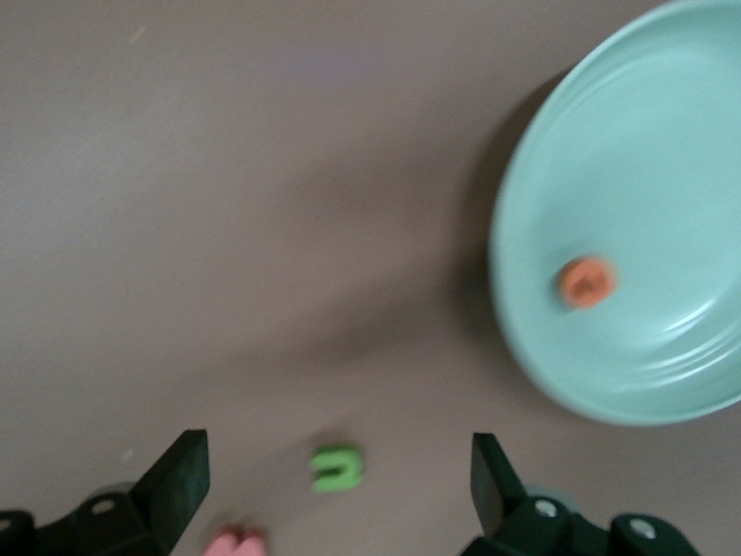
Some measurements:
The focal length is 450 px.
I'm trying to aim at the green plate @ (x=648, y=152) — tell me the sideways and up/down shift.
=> 14.5 centimetres right, 11.5 centimetres up.
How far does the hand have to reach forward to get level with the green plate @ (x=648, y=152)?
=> 6.4 centimetres.
